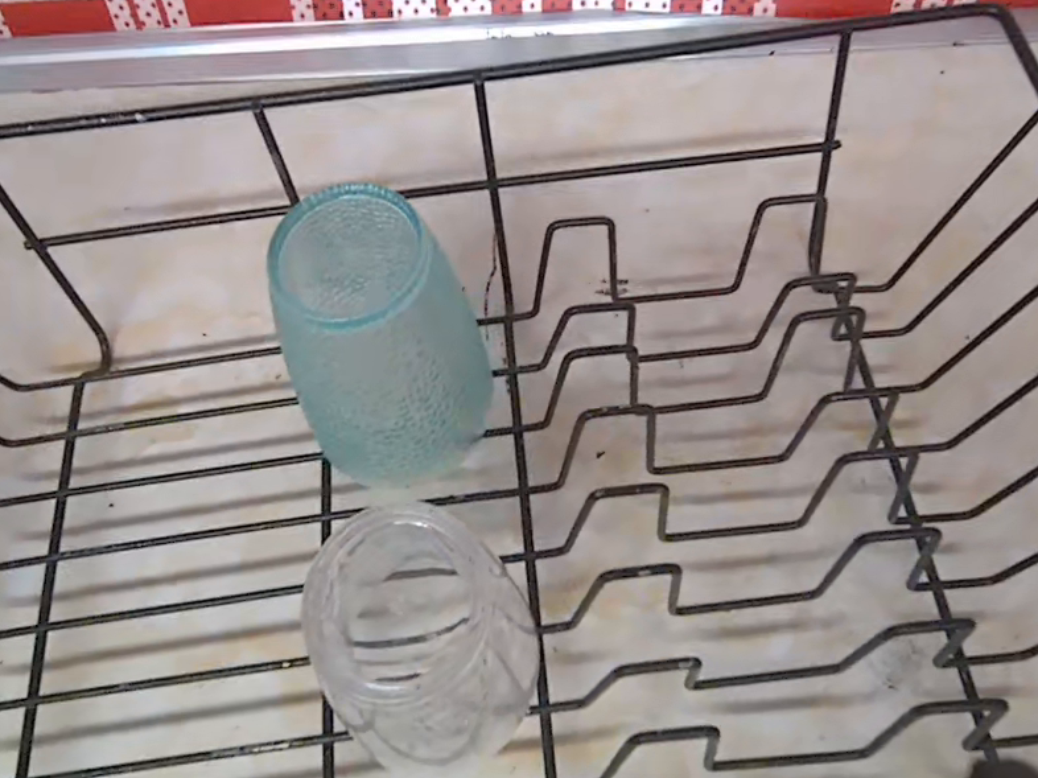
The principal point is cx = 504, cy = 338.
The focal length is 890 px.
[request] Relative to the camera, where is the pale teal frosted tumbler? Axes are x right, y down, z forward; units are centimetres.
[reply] (-4.7, 0.6, 28.7)
